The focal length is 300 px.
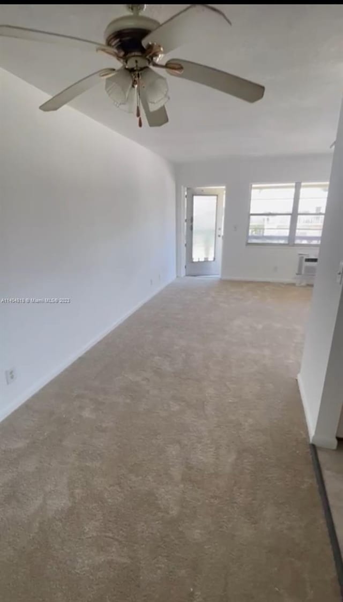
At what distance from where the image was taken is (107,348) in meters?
3.24

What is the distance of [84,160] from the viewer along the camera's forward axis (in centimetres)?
288

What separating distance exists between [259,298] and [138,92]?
4.19m

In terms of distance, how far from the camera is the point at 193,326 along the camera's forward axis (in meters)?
3.83

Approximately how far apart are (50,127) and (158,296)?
10.3 feet

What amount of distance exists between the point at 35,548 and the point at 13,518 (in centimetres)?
22

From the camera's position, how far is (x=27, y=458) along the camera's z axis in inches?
71.0

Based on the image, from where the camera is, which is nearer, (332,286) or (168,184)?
(332,286)

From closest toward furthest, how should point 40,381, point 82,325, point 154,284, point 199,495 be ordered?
point 199,495, point 40,381, point 82,325, point 154,284

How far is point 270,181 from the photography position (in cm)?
575

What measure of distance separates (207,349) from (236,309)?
1.44 m

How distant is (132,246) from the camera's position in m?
4.18

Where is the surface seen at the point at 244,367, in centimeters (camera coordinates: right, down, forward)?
(69, 63, 284)

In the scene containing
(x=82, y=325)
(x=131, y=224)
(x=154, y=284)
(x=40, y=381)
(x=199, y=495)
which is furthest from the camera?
(x=154, y=284)

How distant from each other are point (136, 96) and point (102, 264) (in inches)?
86.2

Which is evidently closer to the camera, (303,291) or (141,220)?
(141,220)

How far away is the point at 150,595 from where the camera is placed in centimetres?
116

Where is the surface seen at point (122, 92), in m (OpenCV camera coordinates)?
(-0.21, -0.91, 1.30)

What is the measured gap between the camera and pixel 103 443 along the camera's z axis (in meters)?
1.92

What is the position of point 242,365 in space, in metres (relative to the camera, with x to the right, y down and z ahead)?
(0.68, 0.62, 2.87)

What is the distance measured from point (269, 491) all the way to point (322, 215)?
5.57m

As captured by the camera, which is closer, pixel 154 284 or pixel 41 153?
pixel 41 153

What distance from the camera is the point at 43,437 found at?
198 centimetres
